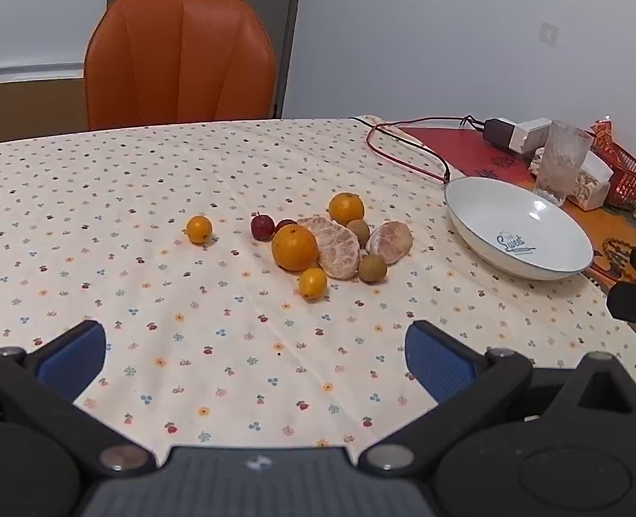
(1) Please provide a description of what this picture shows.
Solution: A robotic gripper is positioned before a covered table holding a cluster of assorted fruit, a white dish, a drinking glass and some cables, with a chair behind it.
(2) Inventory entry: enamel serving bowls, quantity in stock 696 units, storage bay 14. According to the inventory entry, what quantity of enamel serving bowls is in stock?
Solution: 696 units
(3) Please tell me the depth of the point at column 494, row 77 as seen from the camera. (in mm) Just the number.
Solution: 1145
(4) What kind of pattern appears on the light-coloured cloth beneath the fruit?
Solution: Small scattered floral and fruit-like motifs
